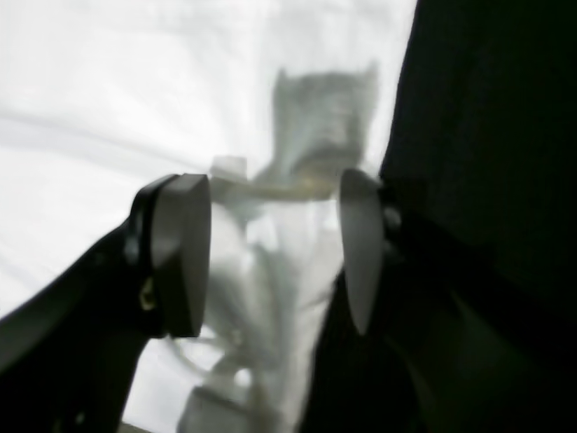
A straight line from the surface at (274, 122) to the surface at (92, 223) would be 3.5 in long.
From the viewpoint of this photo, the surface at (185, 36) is 6.0 in away.
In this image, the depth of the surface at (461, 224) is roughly 7.8 in.
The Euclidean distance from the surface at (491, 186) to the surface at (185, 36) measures 6.4 in.
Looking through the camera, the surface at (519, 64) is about 7.6 in away.
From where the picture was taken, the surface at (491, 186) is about 7.9 in away.
